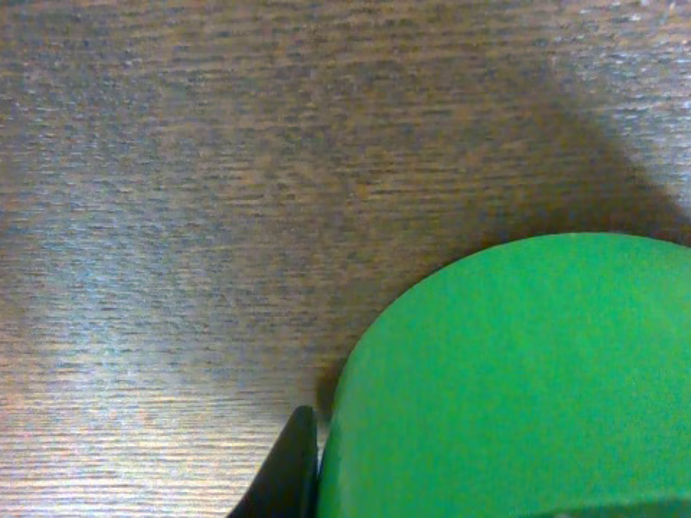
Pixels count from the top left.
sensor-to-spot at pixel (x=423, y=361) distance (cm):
6.8
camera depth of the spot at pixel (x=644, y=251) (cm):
7.5
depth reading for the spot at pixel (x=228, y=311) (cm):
9.0
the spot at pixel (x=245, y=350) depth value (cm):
9.4
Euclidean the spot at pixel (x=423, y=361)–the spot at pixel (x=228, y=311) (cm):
4.1
